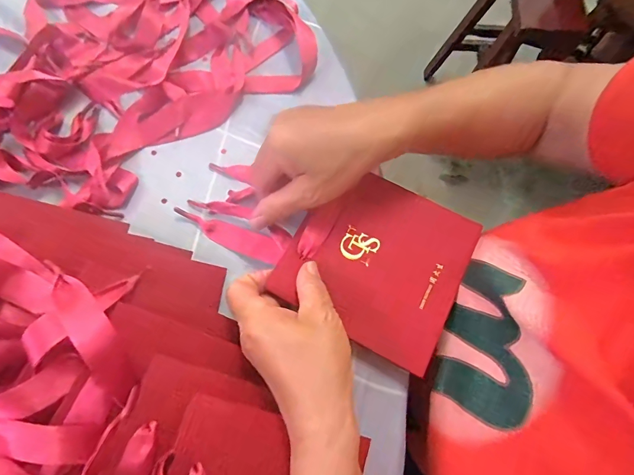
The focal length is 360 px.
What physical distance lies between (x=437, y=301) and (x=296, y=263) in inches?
4.63

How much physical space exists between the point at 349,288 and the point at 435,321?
7.2cm

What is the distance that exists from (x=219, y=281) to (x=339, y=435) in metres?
0.150

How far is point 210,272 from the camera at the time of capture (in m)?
0.296

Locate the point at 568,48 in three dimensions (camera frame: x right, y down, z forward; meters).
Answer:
(0.780, -0.589, 1.121)

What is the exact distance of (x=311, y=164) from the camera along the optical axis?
258mm

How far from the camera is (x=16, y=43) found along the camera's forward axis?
14.93 inches

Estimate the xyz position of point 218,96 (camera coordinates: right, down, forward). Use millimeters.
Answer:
(-99, -142, 361)

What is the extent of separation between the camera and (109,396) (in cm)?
21.2

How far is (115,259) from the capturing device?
26.2 cm

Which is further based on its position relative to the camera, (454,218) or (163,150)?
(163,150)

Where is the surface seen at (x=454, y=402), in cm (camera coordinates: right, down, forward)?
(10.3, 12.3, 26.9)

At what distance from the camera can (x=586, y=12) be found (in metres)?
0.998

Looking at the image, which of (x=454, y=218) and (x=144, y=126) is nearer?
(x=454, y=218)

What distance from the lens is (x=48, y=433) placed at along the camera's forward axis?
0.653 ft

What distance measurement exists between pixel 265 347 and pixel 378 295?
0.347 ft

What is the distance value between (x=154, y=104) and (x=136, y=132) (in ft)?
0.105

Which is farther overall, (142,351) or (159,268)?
(159,268)

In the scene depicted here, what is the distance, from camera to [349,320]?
28.3 cm

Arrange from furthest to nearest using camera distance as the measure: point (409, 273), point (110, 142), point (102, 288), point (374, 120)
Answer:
point (110, 142) → point (409, 273) → point (374, 120) → point (102, 288)

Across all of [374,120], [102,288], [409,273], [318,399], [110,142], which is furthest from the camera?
[110,142]

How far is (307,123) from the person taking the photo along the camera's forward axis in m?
0.258

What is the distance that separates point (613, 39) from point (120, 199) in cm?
138.8
